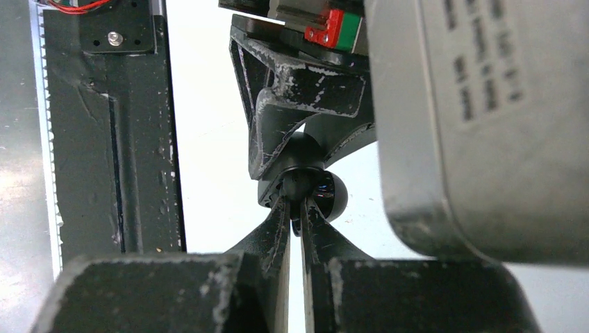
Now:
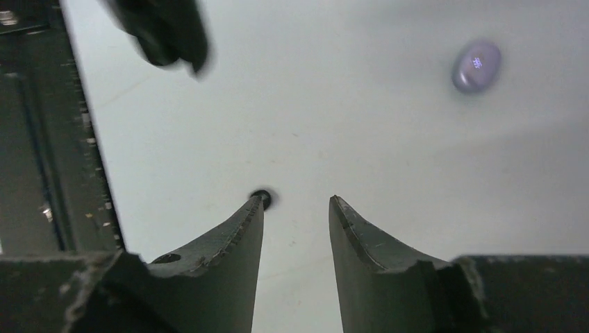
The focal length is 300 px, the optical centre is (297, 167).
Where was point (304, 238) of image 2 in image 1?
hidden
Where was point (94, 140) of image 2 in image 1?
[176, 174]
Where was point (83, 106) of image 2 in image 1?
[170, 138]
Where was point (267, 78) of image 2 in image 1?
hidden
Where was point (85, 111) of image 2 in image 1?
[172, 143]
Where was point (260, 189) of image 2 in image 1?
hidden
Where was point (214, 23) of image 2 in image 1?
hidden
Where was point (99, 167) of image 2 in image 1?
[177, 202]
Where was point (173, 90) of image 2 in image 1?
hidden
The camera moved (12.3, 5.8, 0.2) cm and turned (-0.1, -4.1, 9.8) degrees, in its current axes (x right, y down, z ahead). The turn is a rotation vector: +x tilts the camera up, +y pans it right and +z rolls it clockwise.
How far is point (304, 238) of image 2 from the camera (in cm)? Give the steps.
Same point in image 1: hidden, so can't triangulate
Depth ≈ 35.2 cm
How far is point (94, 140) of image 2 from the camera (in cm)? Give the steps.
Same point in image 1: (176, 174)
Lens distortion: small
With the camera's turn undone = (176, 174) rotated by (0.1, 4.1, -9.8) degrees = (203, 191)
Parallax in x = 203 - 94 = 109 px
Pixels from centre = 203 - 297 = -94 px
Depth = (focal length · move right - pixels from centre · move ahead) / parallax = (300 · 12.3 - (-94) · 0.2) / 109 = (3690 - (-18.8)) / 109 = 3708.8 / 109 = 34.0 cm
